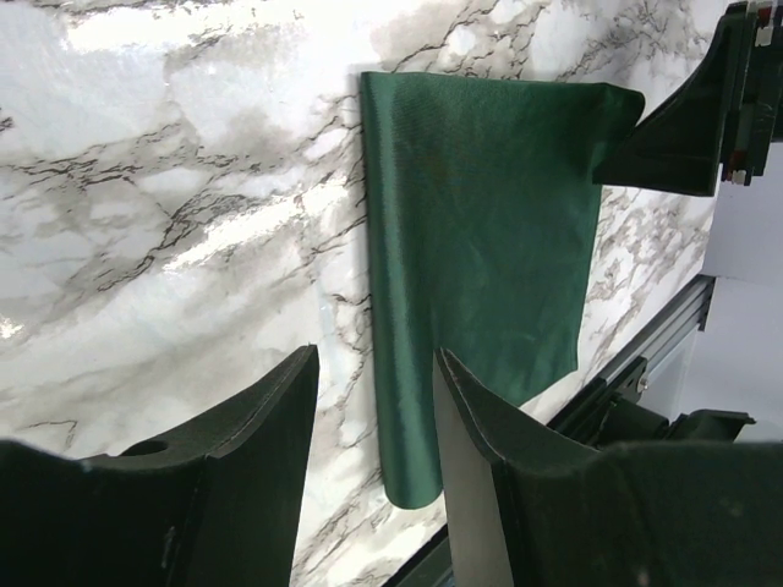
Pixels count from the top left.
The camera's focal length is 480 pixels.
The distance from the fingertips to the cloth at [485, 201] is 17.1 cm.
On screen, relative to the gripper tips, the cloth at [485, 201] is higher.
